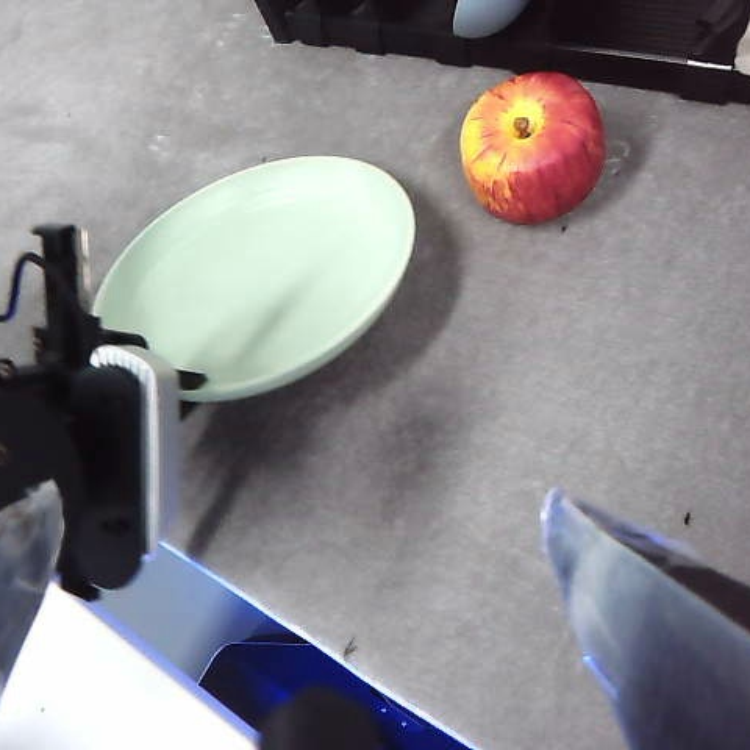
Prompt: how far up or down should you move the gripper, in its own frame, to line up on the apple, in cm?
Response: Up 5.2 cm.

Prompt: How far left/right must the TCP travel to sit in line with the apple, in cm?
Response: Right 10.9 cm.

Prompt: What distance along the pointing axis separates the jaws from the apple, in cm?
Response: 24.5 cm.

